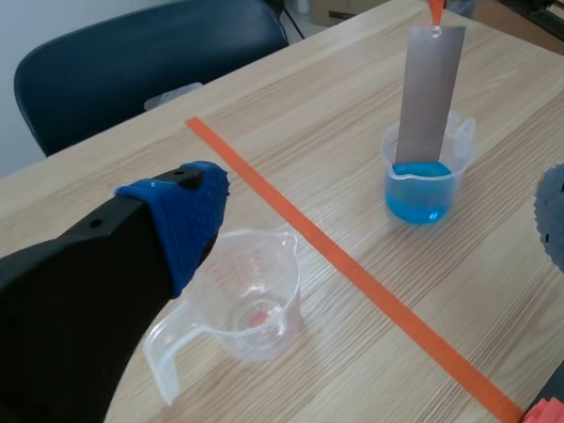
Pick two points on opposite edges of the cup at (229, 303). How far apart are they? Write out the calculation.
Physical size ≈ 12.4 cm
Edge pixels: (145, 341), (299, 273)
Size in pixels = √((299 − 145)² + (341 − 273)²) = 168 px
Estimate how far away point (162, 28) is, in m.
0.70
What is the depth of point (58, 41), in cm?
61.0
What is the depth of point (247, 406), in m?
0.34
